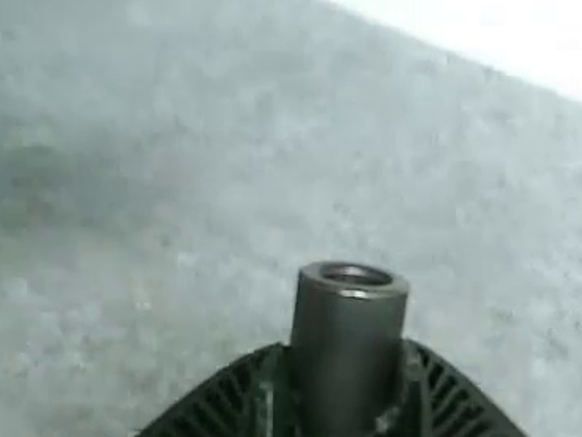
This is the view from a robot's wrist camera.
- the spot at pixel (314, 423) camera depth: 12cm
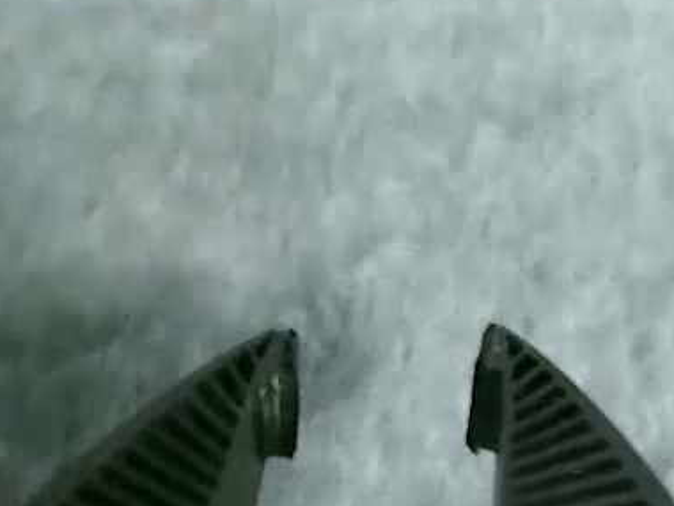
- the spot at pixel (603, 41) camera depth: 19cm
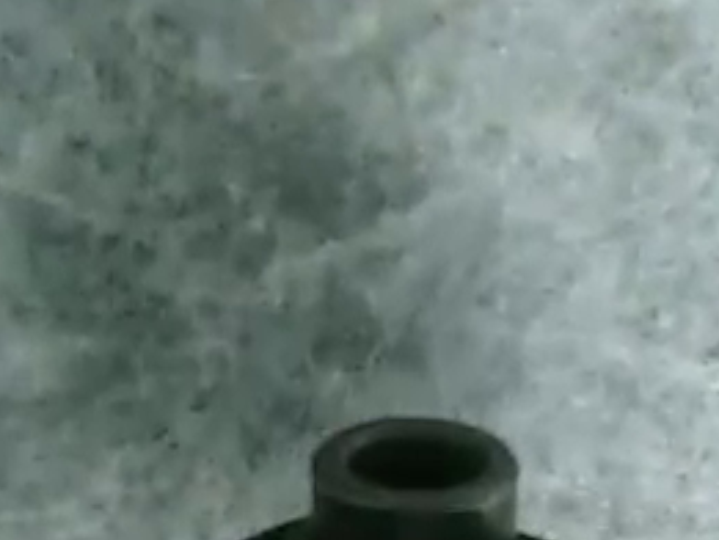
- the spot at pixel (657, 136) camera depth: 17cm
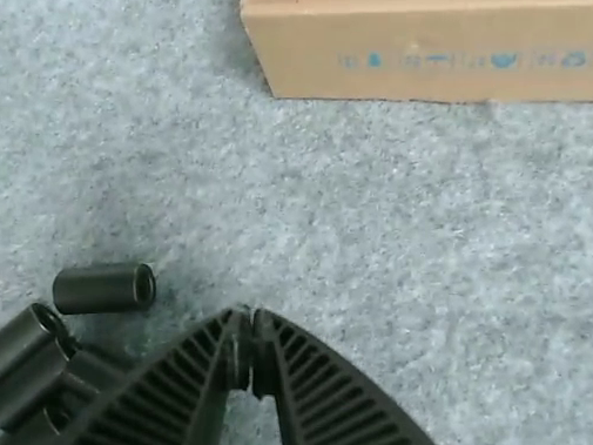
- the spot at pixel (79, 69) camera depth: 26cm
